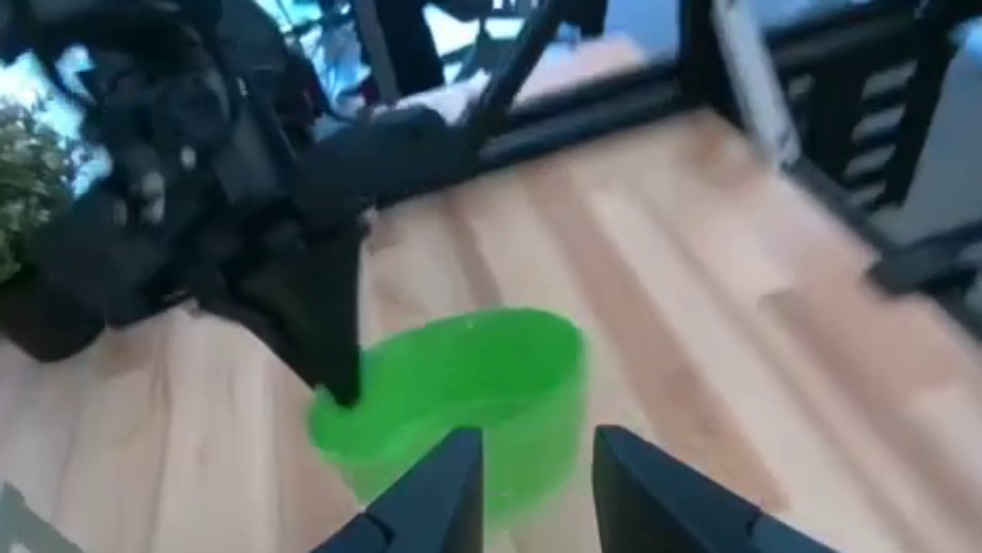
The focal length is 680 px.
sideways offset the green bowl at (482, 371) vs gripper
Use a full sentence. The horizontal offset in the image from the tool tip to the green bowl at (482, 371) is 0.4 inches left.
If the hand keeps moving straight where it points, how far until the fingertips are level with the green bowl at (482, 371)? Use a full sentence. Looking down the gripper's axis, the fingertips are behind the green bowl at (482, 371) by 8.2 inches.
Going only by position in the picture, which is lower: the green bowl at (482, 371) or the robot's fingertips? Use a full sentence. In the picture, the robot's fingertips appear lower than the green bowl at (482, 371).
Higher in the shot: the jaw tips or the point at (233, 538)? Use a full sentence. In the shot, the jaw tips appear higher than the point at (233, 538).
